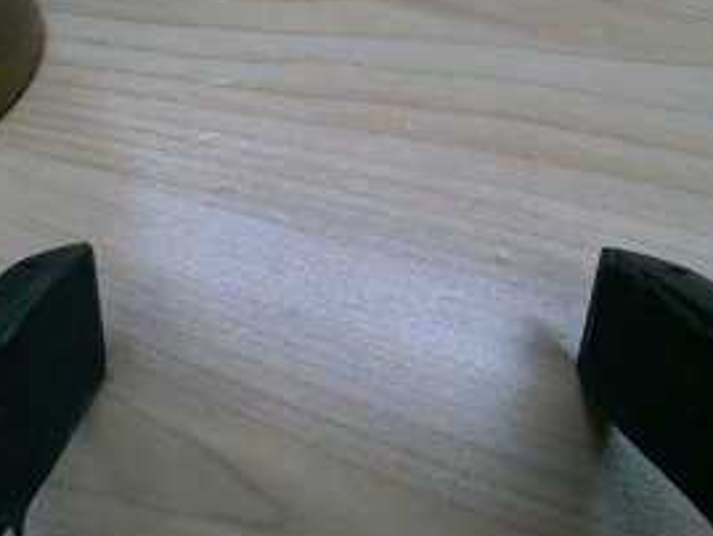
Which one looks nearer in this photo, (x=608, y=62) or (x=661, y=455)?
(x=661, y=455)

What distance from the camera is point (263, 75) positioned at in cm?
12.8

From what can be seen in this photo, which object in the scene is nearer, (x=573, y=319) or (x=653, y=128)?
(x=573, y=319)

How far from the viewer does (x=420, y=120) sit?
0.127m

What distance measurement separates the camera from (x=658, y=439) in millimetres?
79

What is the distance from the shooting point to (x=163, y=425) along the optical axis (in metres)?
0.094

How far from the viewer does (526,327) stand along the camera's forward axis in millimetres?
109

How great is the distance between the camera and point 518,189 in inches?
4.79

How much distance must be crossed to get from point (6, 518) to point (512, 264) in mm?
92

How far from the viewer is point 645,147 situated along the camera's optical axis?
130 mm

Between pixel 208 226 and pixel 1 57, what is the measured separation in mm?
57

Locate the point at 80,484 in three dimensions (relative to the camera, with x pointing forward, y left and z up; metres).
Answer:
(0.089, 0.044, -0.035)

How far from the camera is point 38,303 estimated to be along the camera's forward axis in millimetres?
67

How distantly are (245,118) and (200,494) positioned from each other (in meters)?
0.076

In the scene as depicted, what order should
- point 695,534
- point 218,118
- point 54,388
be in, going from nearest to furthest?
point 54,388
point 695,534
point 218,118

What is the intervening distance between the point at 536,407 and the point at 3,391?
0.082m

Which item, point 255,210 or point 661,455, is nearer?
point 661,455

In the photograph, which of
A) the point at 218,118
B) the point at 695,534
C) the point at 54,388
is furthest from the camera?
the point at 218,118

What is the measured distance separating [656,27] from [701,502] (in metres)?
0.118

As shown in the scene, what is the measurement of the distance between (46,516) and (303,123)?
88 mm

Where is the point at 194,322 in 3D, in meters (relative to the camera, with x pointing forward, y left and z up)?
(0.102, 0.029, -0.010)

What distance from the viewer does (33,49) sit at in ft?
0.396

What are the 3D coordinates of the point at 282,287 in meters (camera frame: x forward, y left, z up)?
(0.107, 0.014, -0.004)
